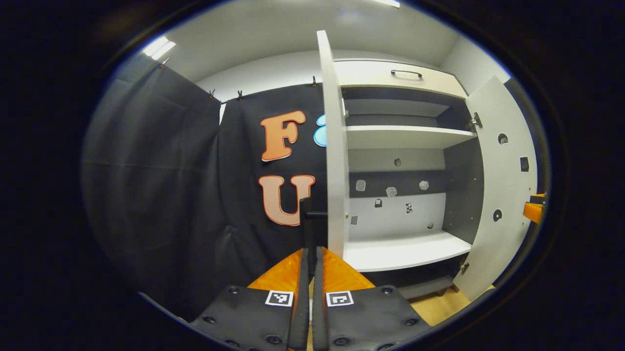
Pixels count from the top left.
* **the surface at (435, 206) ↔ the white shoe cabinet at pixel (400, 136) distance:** 16.2 inches
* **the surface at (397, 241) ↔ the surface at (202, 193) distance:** 37.9 inches
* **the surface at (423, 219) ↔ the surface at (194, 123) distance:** 50.7 inches
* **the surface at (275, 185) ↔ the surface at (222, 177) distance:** 13.1 inches
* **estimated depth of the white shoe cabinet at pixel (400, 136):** 14.8 inches
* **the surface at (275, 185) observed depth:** 31.2 inches
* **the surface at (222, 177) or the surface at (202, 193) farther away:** the surface at (222, 177)
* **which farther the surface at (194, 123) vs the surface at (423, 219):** the surface at (194, 123)
